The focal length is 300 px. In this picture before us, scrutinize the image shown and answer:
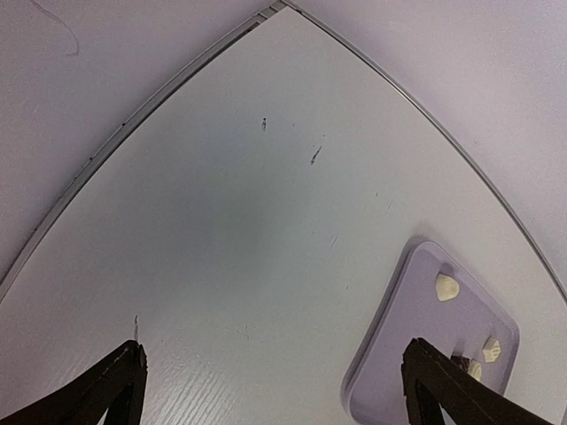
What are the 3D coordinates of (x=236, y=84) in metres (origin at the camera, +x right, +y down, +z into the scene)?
(-0.041, -0.130, 0.301)

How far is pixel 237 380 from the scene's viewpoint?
22.5 centimetres

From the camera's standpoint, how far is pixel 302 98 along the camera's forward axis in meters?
0.325

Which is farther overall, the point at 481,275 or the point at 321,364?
the point at 481,275

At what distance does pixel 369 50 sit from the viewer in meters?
0.395

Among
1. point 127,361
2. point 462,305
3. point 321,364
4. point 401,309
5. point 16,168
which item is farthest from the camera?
point 462,305

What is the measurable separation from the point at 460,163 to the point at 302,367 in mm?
369

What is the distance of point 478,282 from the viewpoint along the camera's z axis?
1.143ft

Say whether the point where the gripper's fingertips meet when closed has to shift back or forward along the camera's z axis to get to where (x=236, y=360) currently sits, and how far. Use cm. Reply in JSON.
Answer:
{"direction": "forward", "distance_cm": 13.6}

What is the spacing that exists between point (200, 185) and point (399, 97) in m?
0.307

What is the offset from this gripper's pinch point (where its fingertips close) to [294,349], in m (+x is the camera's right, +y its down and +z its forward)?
(0.018, 0.074, 0.155)

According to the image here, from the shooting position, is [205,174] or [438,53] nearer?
[205,174]

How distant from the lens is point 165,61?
0.828 ft

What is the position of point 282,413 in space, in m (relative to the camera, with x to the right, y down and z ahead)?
(0.007, 0.185, 0.227)

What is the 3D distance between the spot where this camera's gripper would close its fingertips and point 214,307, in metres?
0.155

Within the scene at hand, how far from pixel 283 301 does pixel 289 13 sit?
36.9 cm

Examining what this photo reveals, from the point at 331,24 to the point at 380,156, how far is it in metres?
0.224

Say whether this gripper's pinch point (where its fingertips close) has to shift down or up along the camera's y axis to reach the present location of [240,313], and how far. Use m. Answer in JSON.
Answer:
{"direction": "down", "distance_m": 0.037}

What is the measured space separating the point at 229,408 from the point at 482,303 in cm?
36.0

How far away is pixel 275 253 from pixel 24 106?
0.742 feet

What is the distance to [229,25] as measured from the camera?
1.032 feet

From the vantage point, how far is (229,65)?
0.303m

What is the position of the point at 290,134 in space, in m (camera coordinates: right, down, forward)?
(0.016, -0.075, 0.305)

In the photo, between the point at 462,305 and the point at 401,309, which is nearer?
the point at 401,309

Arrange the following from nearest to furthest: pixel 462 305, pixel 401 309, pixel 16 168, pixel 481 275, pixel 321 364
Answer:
pixel 16 168
pixel 321 364
pixel 401 309
pixel 462 305
pixel 481 275

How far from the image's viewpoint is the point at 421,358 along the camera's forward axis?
0.264ft

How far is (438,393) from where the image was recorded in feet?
0.219
